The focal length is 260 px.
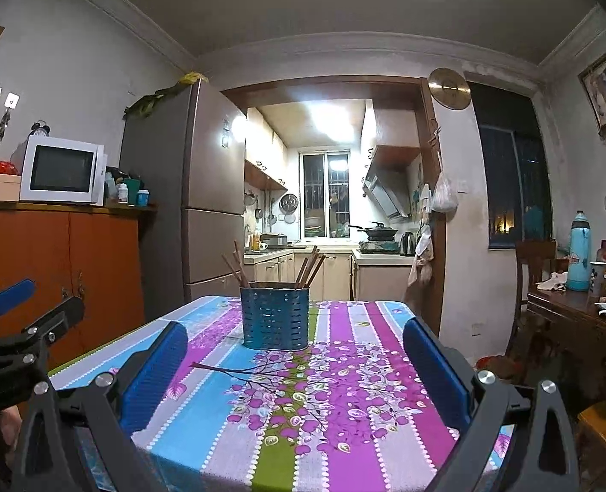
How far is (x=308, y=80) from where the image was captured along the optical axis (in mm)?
1648

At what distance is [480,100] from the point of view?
1512mm

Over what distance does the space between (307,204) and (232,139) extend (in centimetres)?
260.9

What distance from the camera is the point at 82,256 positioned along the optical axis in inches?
29.22

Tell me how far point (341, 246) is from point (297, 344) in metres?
3.058

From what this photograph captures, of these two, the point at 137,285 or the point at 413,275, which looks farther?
the point at 413,275

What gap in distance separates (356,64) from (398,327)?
5.997 ft

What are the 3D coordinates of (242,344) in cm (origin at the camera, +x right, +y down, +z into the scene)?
(-13.7, 22.6, 56.2)

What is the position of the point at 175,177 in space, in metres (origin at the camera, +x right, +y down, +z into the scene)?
(-0.609, -0.333, 1.122)

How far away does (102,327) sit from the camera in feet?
2.676

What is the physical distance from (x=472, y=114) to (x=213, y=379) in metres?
2.135

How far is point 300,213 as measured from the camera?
3.963 m

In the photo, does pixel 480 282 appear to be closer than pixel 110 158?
No

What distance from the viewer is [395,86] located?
1594mm

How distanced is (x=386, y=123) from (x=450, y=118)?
1.719 ft

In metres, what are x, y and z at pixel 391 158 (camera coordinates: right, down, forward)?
(0.789, -0.779, 2.166)

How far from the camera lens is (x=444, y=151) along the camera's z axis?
1.507m

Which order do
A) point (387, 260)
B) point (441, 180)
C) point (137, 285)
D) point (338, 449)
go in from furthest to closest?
point (387, 260), point (441, 180), point (137, 285), point (338, 449)

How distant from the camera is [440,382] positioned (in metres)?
0.076

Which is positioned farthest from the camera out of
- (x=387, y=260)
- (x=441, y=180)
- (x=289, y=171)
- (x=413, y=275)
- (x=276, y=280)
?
(x=289, y=171)

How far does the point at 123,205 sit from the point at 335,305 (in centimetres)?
96.6

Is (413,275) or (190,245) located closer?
(190,245)

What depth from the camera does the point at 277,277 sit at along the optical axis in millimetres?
2655
